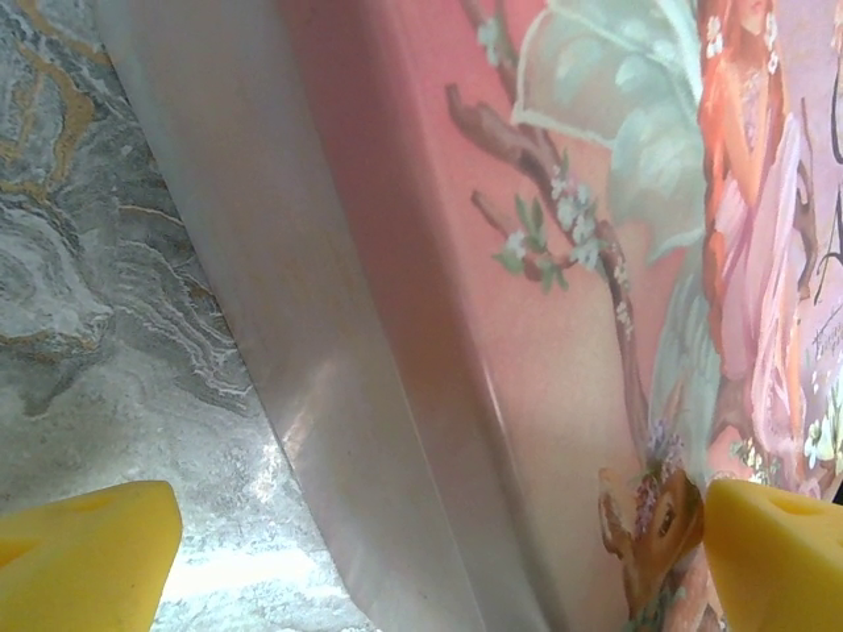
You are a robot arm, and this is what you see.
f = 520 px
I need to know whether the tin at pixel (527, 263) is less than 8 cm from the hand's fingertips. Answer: yes
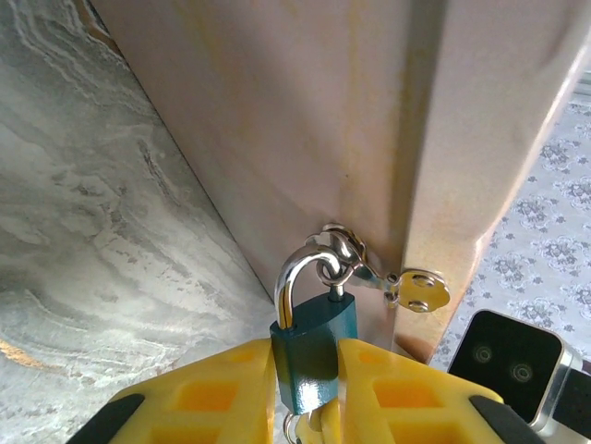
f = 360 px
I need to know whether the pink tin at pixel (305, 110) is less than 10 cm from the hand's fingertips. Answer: yes
